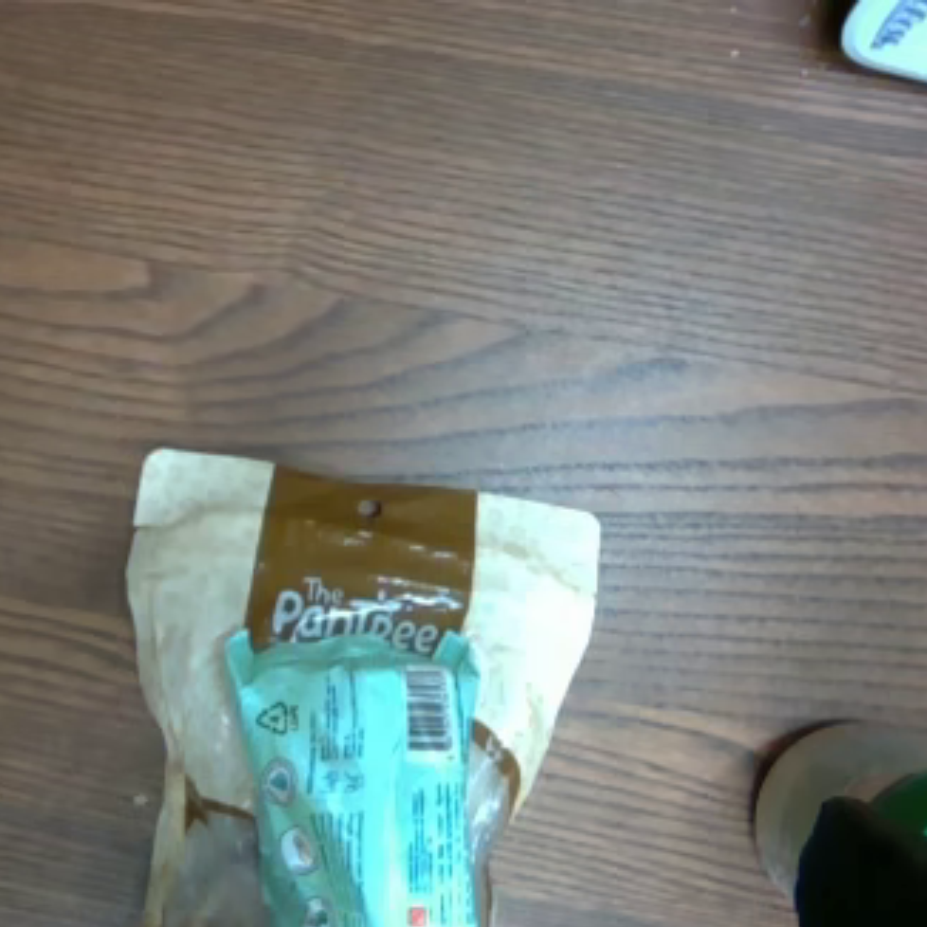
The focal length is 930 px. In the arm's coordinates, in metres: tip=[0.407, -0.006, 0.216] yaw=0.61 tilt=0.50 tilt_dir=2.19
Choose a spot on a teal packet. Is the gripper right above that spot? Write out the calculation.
Teal packet: pixel (354, 706)
Spot straight below the gripper: (348, 652)
Gap right in the image ~ 0.002 m
Gap up in the image ~ -0.015 m
Image right, in the arm's axes = (cos(yaw), sin(yaw)) = (cos(0.61), sin(0.61)) = (0.820, 0.573)
Image up, in the arm's axes = (-sin(yaw), cos(yaw)) = (-0.573, 0.820)
Move = gap right * image right + gap up * image up = 0.002 * (0.820, 0.573) + (-0.015) * (-0.573, 0.820) = (0.010, -0.011) m
Target = tip + move = (0.407, -0.006) + (0.010, -0.011) = (0.417, -0.017) m
Distance to move = sqrt(0.010**2 + (-0.011)**2) = 0.015 m
Lined up (within 0.02 m)? 0.015 < 0.02, so yes
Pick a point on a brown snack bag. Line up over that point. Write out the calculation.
Brown snack bag: pixel (291, 555)
Spot straight below the gripper: (348, 652)
Gap right in the image ~ -0.018 m
Gap up in the image ~ 0.028 m
Image right, in the arm's axes = (cos(yaw), sin(yaw)) = (cos(0.61), sin(0.61)) = (0.820, 0.573)
Image up, in the arm's axes = (-sin(yaw), cos(yaw)) = (-0.573, 0.820)
Move = gap right * image right + gap up * image up = -0.018 * (0.820, 0.573) + 0.028 * (-0.573, 0.820) = (-0.031, 0.013) m
Target = tip + move = (0.407, -0.006) + (-0.031, 0.013) = (0.376, 0.007) m
Distance to move = sqrt((-0.031)**2 + 0.013**2) = 0.034 m
Lined up already (within 0.02 m)? 0.034 >= 0.02, so no
